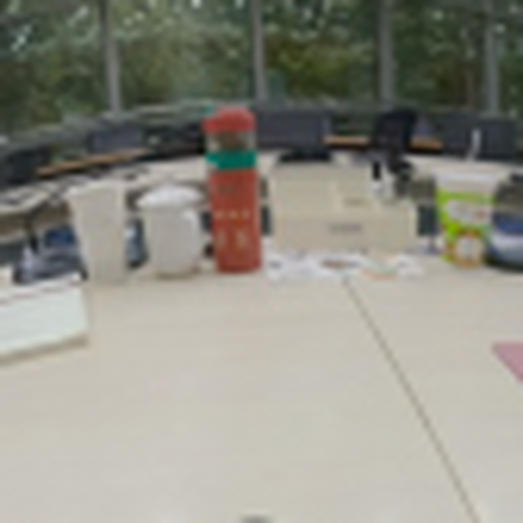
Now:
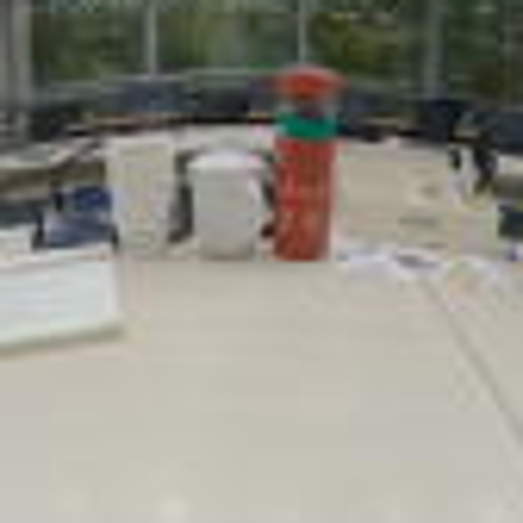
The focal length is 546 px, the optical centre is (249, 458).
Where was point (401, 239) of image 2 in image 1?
[329, 246]
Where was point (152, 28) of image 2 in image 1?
[114, 65]
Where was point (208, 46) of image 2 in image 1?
[171, 78]
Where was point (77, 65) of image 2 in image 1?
[46, 106]
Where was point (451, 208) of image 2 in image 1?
[372, 214]
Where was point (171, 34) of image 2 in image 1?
[134, 68]
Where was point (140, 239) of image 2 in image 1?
[103, 268]
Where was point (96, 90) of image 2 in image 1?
[63, 133]
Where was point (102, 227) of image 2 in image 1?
[72, 260]
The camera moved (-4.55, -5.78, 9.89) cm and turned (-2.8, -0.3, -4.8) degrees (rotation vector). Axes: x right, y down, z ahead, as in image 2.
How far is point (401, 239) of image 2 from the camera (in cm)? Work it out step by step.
Same point in image 1: (329, 246)
Lens distortion: too large to triangulate
Estimated depth ~ 65.2 cm
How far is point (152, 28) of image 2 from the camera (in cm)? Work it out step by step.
Same point in image 1: (114, 65)
Lens distortion: too large to triangulate
Estimated depth ~ 379.0 cm
